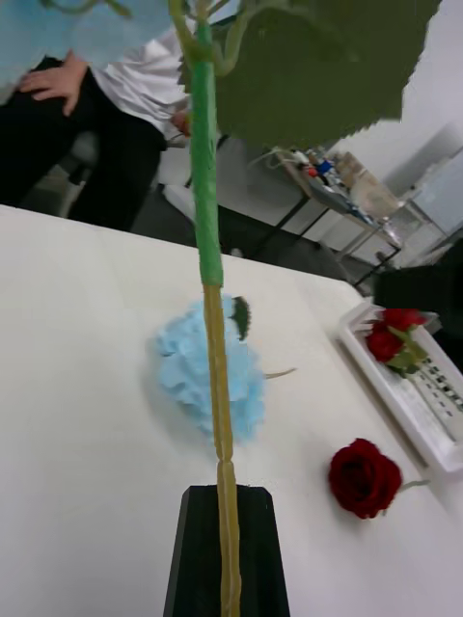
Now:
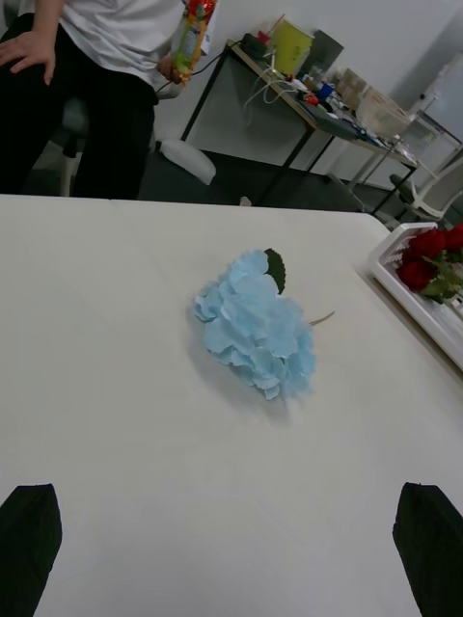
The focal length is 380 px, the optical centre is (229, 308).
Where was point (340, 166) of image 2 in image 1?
[332, 236]
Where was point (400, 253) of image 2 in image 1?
[371, 323]
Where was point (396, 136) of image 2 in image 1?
[385, 217]
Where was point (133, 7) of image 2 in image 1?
[159, 64]
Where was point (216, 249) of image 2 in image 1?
[190, 289]
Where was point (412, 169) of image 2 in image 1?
[397, 249]
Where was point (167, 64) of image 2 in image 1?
[181, 117]
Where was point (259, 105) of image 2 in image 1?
[263, 169]
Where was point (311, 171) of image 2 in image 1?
[303, 235]
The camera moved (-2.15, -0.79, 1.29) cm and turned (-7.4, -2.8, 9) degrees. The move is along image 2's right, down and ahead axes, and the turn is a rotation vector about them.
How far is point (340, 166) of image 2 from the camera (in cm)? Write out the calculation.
In image 1: (332, 236)
Lens distortion: small
Without the rotation = (332, 236) rotated by (7.4, 2.8, -9) degrees = (339, 165)
Shift in x = 339 - 340 = -1 px, too small to triangulate
Estimated depth ≈ 377.8 cm
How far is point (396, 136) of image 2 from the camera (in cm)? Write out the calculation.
In image 1: (385, 217)
Lens distortion: small
Without the rotation = (385, 217) rotated by (7.4, 2.8, -9) degrees = (393, 134)
Shift in x = 393 - 396 = -3 px, too small to triangulate
Estimated depth ≈ 272.6 cm
